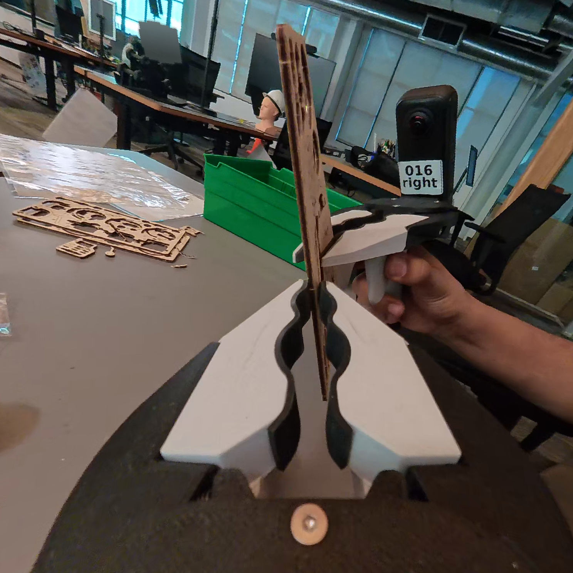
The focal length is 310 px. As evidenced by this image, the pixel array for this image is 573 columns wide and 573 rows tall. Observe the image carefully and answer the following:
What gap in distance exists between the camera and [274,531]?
4.6 centimetres

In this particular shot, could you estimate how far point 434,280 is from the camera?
0.802 feet

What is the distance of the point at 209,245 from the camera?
487 mm

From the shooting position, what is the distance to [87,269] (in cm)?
34.6

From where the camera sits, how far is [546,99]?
4.470 metres

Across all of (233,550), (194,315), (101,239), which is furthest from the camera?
(101,239)

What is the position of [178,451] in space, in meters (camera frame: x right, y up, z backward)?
(-0.022, -0.035, -0.064)

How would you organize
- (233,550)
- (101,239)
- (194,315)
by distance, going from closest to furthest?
1. (233,550)
2. (194,315)
3. (101,239)

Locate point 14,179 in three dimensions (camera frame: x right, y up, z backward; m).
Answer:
(-0.366, 0.140, -0.474)

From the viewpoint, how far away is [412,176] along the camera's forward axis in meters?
0.276

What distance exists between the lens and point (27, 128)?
3.168 meters

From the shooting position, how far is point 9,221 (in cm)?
37.9

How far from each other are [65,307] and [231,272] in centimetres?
19.1

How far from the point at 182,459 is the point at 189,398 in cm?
1.6

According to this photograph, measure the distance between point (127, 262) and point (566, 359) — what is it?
47.8 cm

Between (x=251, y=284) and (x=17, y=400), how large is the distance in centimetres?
25.9

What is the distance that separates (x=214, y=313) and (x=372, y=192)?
4.875 feet

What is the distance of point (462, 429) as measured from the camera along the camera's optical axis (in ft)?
0.209

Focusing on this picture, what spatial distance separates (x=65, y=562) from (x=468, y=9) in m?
5.879

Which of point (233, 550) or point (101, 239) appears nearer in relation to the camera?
point (233, 550)

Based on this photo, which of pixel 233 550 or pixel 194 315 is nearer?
pixel 233 550

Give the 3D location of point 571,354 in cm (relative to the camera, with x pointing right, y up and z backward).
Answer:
(28.6, -6.9, -28.0)
